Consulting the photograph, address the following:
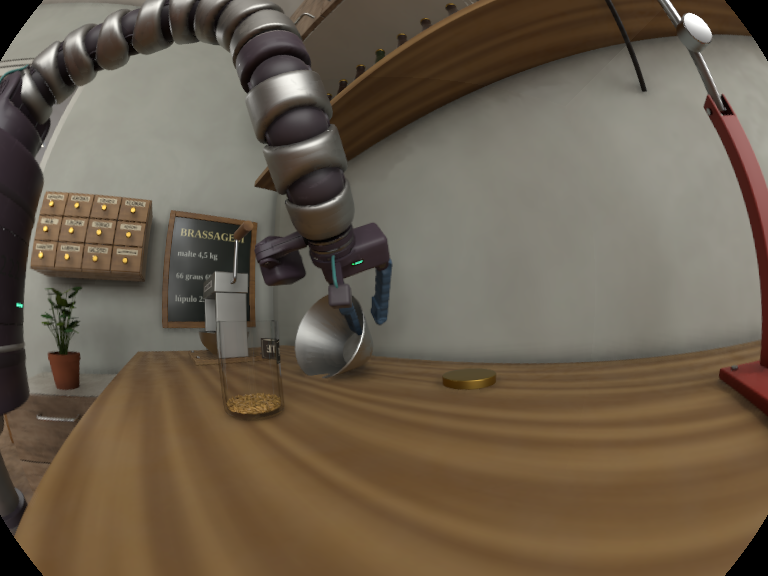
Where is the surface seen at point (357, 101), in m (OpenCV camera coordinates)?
(-0.063, -0.443, 0.531)

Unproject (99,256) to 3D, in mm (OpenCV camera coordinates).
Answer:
(-899, -100, 502)

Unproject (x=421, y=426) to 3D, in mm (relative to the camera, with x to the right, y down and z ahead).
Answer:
(33, 123, 215)

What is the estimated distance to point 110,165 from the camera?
1.972ft

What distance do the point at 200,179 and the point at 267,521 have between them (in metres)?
1.268

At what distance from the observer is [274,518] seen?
9.0cm

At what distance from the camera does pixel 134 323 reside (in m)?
0.692

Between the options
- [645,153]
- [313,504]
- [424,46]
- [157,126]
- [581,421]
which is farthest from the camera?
[157,126]

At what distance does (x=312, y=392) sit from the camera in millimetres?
340

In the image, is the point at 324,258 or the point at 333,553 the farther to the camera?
the point at 324,258

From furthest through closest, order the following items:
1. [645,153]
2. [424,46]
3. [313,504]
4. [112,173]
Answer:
1. [112,173]
2. [424,46]
3. [645,153]
4. [313,504]

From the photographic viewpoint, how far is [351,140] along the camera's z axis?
0.690 metres

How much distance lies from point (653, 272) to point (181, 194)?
4.756ft

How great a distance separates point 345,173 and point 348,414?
752 millimetres

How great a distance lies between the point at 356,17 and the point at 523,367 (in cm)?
97.6

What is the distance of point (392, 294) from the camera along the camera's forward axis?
0.648 meters

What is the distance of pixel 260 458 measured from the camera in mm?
151

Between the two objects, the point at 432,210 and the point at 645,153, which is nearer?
the point at 645,153

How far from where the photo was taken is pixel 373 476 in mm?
138

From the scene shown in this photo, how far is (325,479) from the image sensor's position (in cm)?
13.3

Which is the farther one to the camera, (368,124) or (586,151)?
(368,124)

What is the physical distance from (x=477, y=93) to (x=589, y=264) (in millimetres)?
451

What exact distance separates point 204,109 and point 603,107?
152.6 centimetres
